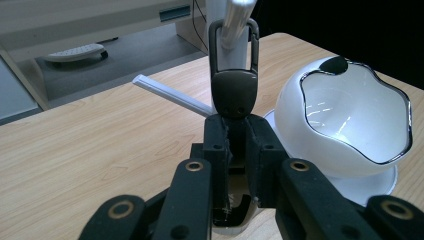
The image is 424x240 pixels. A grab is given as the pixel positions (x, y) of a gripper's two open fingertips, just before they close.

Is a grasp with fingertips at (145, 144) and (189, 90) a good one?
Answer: Yes

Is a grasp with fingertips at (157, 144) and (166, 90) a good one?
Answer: Yes

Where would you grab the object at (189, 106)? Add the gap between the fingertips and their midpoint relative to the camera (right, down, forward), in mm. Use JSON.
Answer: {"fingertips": [[118, 121], [233, 106]], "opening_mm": 77, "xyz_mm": [-23, -4, 145]}

